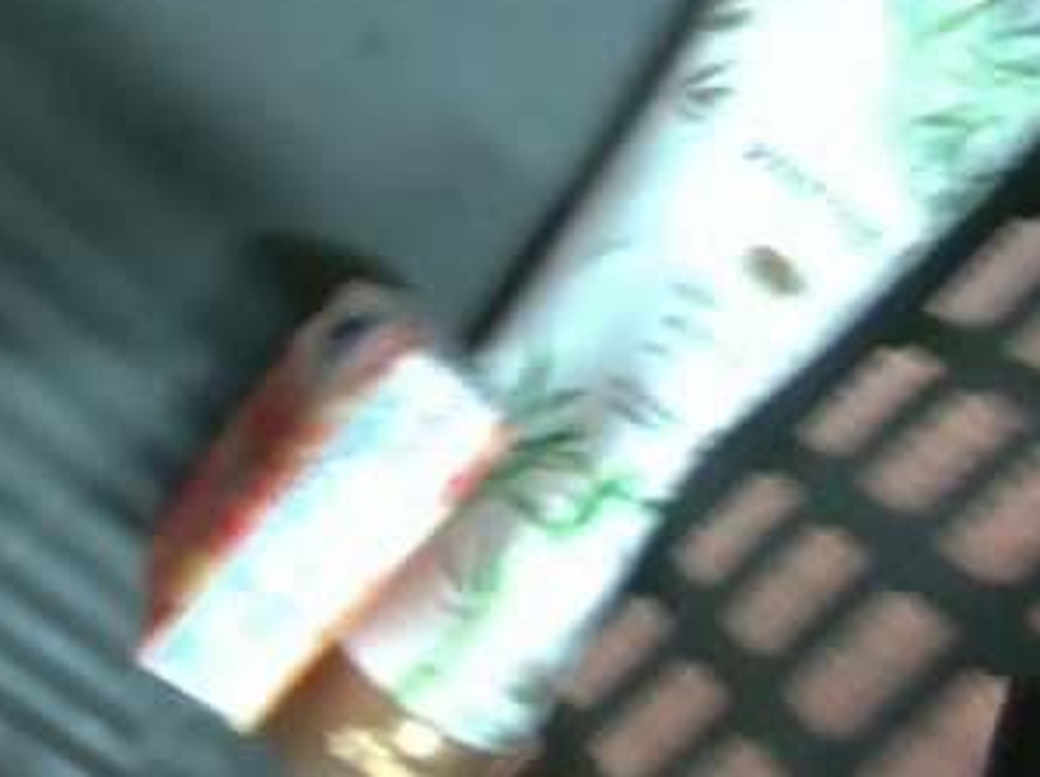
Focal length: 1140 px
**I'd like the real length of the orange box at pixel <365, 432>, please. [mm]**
73

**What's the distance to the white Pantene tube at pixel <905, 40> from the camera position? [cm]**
21.2

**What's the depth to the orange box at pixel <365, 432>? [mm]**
187

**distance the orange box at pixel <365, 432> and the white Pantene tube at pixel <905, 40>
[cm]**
12.5

